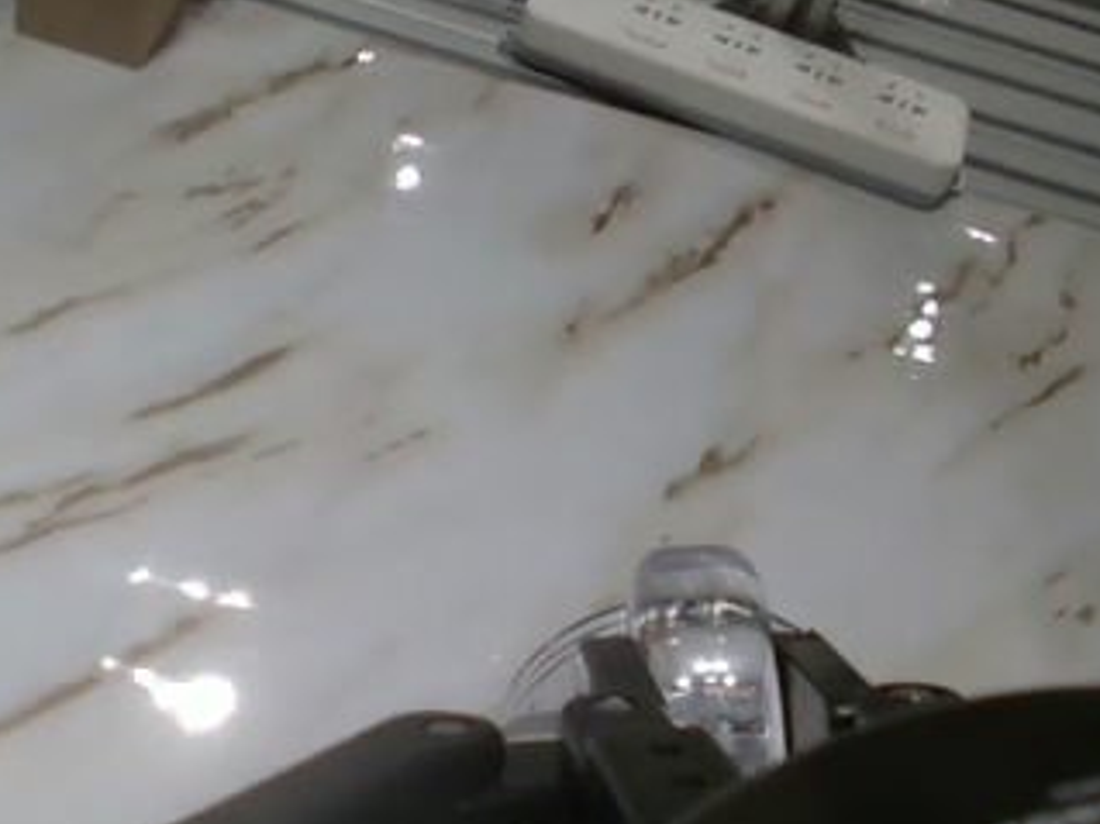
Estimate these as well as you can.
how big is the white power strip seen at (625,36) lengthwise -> The span of the white power strip seen at (625,36) along its longest direction is 21.9 cm.
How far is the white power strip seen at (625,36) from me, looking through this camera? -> The camera sees the white power strip seen at (625,36) at a depth of 75.4 cm.
